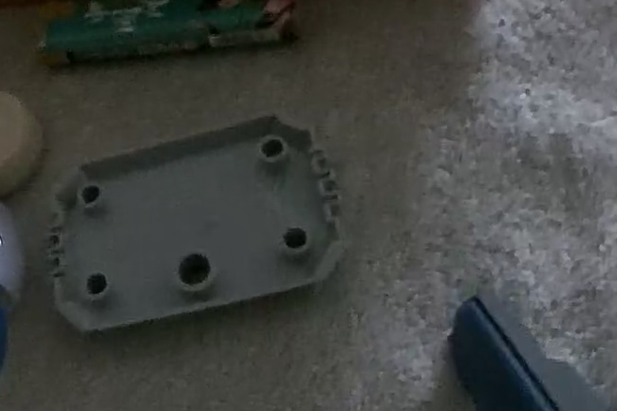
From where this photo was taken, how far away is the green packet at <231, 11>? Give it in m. 0.155 meters
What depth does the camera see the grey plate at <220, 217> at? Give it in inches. 5.3 inches
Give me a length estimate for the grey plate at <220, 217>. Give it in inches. 2.7 inches
